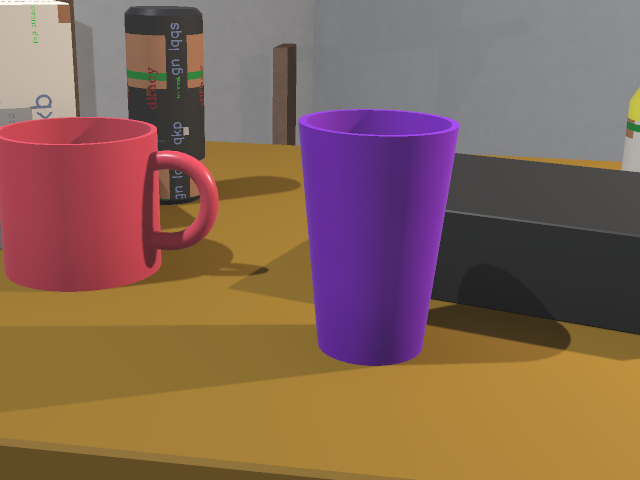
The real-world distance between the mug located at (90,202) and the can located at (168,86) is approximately 17.6 centimeters.
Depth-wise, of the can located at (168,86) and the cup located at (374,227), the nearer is the cup.
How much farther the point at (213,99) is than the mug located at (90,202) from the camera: 342.8 centimeters.
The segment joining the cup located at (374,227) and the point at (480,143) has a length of 330.8 centimeters.
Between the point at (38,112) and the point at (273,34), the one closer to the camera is the point at (38,112).
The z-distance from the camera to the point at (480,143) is 359.3 centimeters.
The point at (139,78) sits 61.3 centimeters from the camera.
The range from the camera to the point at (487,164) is 55.9 centimeters.
